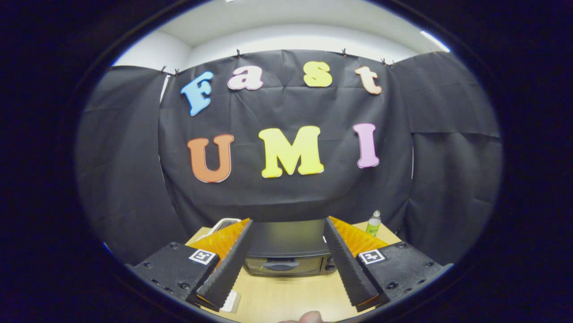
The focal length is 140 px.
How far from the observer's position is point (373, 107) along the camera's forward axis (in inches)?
31.80

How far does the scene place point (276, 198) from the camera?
0.768 meters

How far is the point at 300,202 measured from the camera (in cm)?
77.2

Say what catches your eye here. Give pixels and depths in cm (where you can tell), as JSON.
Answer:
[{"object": "wooden table", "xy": [291, 296]}, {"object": "green label", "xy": [373, 224], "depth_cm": 49.5}, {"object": "dark toaster oven", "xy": [286, 251], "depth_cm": 35.8}]

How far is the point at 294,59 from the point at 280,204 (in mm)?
1150

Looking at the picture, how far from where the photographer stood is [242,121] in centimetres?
77.1

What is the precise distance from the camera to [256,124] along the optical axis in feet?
2.556

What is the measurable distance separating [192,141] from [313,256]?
92.0 centimetres

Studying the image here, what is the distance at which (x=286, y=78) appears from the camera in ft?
2.596

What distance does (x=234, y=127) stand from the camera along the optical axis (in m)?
0.766

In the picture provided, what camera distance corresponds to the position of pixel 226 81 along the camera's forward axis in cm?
75.6

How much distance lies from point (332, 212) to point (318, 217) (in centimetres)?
9.3

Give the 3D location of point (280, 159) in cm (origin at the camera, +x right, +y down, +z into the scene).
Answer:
(-5.3, -3.1, 78.4)

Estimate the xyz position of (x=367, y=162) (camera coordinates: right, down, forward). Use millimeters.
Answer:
(469, -13, 789)

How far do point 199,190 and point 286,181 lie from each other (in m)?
0.538
